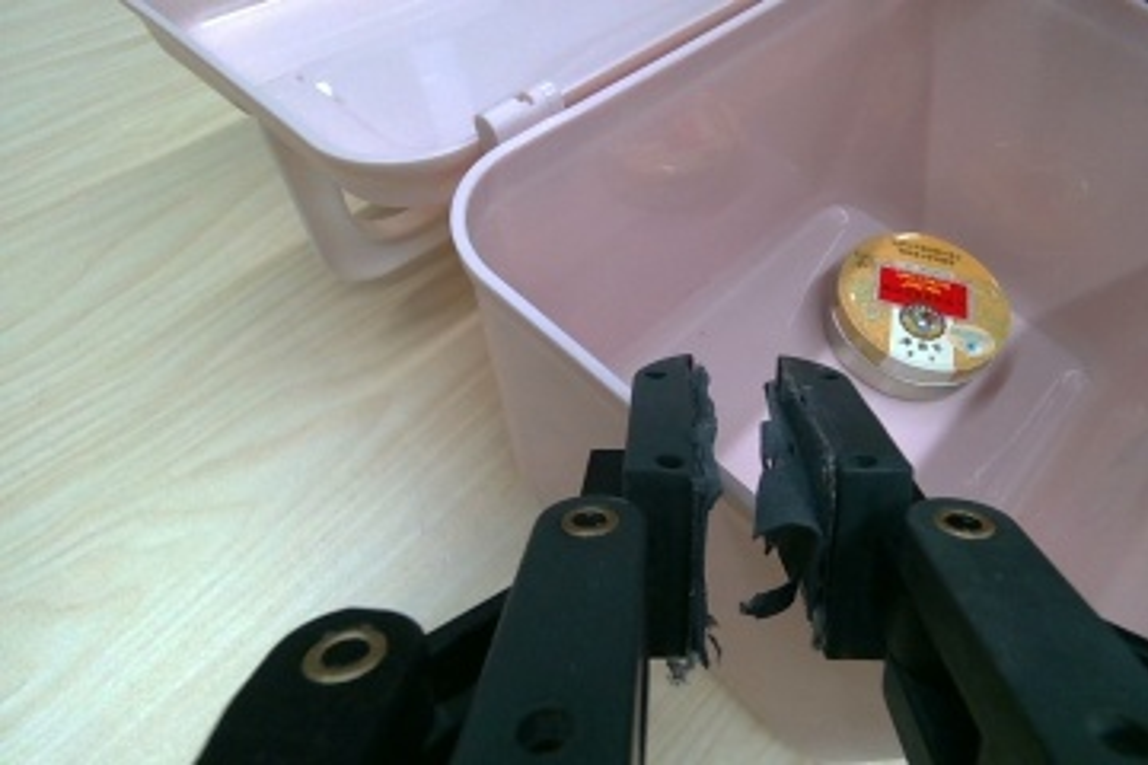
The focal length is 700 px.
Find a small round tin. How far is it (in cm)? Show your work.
Position in the image: (916, 317)
Edge pixels: (838, 277), (994, 356)
Apparent size = √((994 − 838)² + (356 − 277)²) = 175 px
Physical size ≈ 6.6 cm
Depth = focal length × physical size / apparent size = 700 × 6.6 / 175 = 26.4 cm
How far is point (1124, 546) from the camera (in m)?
0.252
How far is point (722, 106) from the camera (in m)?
0.206
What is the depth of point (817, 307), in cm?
29.7
